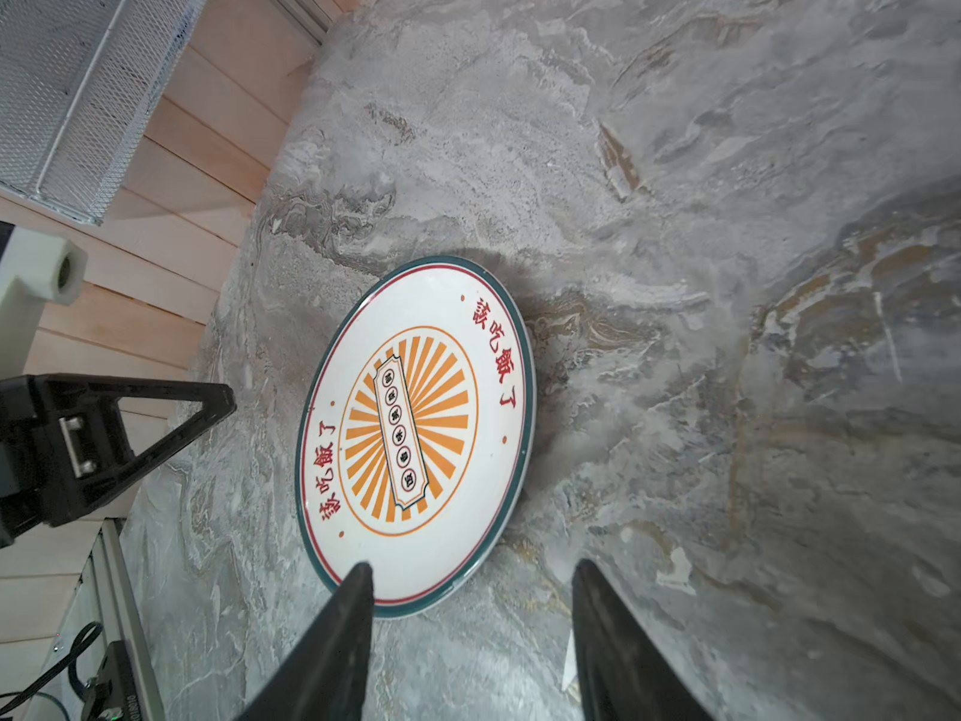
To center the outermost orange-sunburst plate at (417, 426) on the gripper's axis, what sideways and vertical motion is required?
2.8 cm to the left and 4.7 cm down

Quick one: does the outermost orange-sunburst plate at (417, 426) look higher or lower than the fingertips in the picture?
higher

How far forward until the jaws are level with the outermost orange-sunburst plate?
12.2 cm

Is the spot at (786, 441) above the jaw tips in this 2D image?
yes

